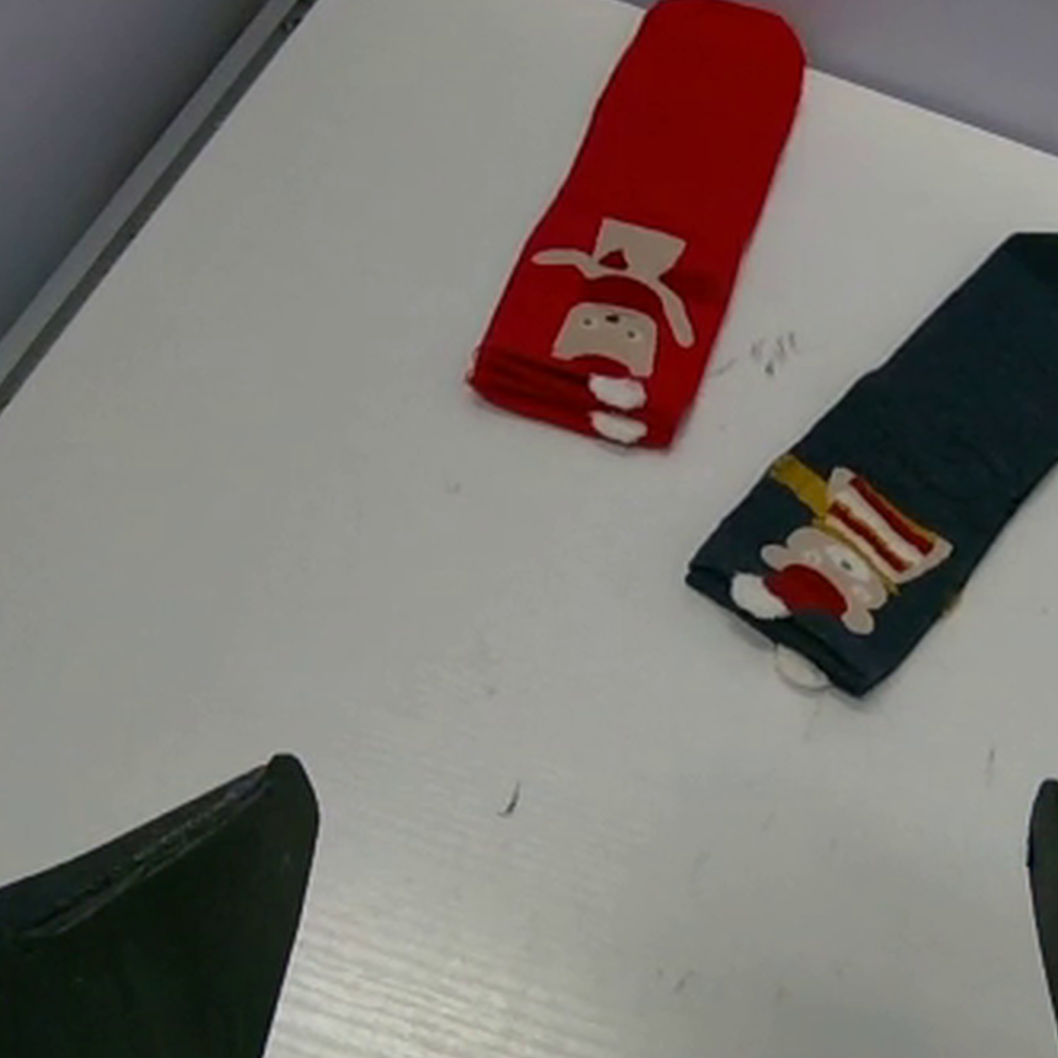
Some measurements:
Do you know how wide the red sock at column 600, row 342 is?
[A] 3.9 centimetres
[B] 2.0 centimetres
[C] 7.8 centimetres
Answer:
[C] 7.8 centimetres
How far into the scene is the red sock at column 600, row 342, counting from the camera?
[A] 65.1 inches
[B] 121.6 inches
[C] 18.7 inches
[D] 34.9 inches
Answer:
[C] 18.7 inches
